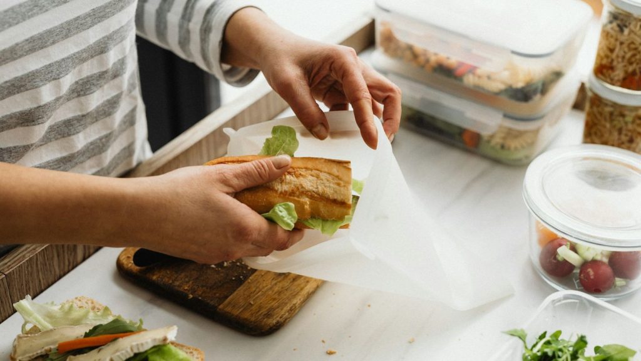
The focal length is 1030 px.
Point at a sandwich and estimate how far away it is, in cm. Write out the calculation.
Location: (301, 187)
Endpoints: (210, 160), (353, 209)
Span in pixels = √((353 − 210)² + (209 − 160)²) = 151 px
Physical span ≈ 14.5 cm
Distance = focal length × physical span ÷ span in pixels = 1030 × 14.5 ÷ 151 = 98.9 cm
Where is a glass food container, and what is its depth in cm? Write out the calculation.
Location: (482, 121)
Endpoints: (402, 109), (555, 133)
Span in pixels = √((555 − 402)² + (133 − 109)²) = 155 px
Physical span ≈ 18.2 cm
Distance = focal length × physical span ÷ span in pixels = 1030 × 18.2 ÷ 155 = 120.9 cm
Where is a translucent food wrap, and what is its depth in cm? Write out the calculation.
Location: (377, 227)
Endpoints: (225, 130), (481, 304)
Span in pixels = √((481 − 225)² + (304 − 130)²) = 310 px
Physical span ≈ 29.8 cm
Distance = focal length × physical span ÷ span in pixels = 1030 × 29.8 ÷ 310 = 99.0 cm
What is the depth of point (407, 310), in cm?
101.9
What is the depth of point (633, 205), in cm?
102.5
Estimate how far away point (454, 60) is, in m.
1.194
